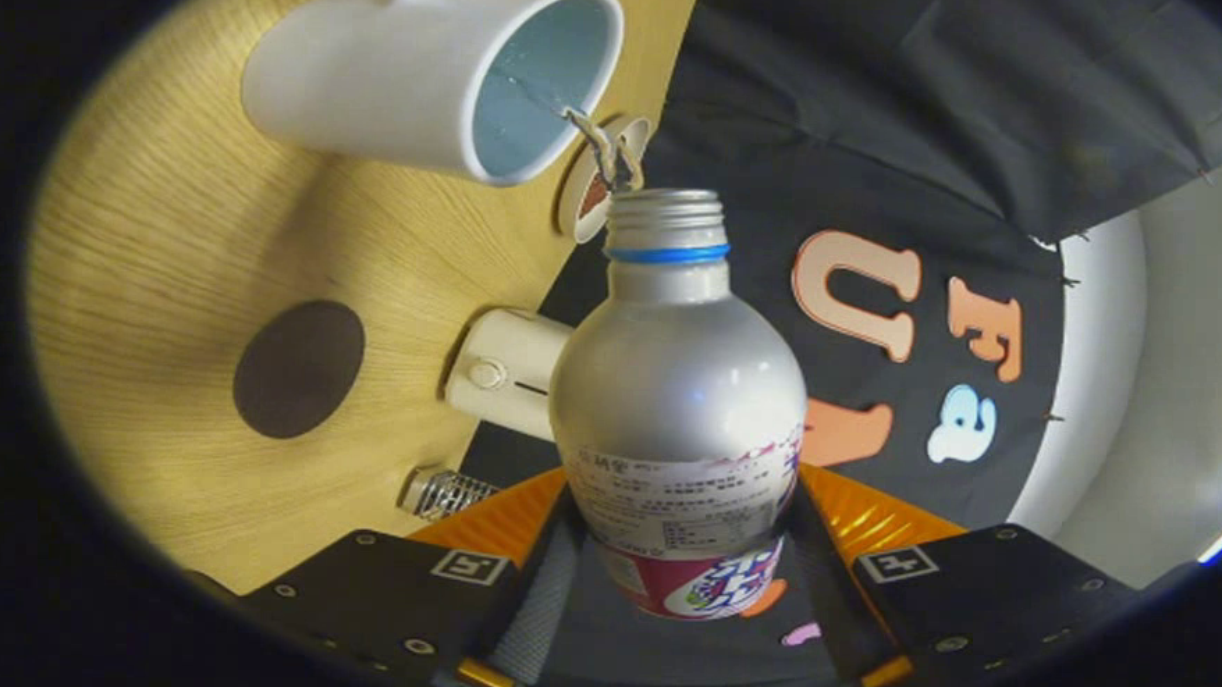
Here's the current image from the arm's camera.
**If this photo were turned upside down, which would then appear higher in it: the white cup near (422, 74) or the bottle near (677, 380)?**
the bottle

**To move the view from the bottle near (677, 380) over to the white cup, should the camera pan left or right?**
left

**From this camera angle, which side of the bottle near (677, 380) should you search to find the white cup: left or right?**
left

